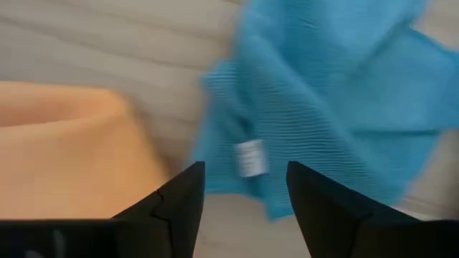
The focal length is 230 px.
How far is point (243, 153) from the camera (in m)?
0.163
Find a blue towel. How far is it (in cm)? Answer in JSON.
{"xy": [333, 85], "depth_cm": 17.2}
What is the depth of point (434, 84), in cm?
17.6
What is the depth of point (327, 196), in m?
0.075
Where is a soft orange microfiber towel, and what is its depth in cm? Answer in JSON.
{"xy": [82, 168], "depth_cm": 15.3}
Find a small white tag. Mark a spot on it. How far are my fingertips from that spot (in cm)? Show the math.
Where the fingertips would meet: pixel (250, 170), depth ≈ 10.9 cm
Small white tag: pixel (249, 149), depth ≈ 16.2 cm
Ahead = object depth - fingertip depth = 16.2 - 10.9 = 5.3 cm
Right of the fingertips ≈ 0.4 cm
Down from the fingertips ≈ -0.6 cm
Total distance = sqrt(ahead^2 + right^2 + down^2) = sqrt(5.3^2 + 0.4^2 + (-0.6)^2) = 5.3 cm
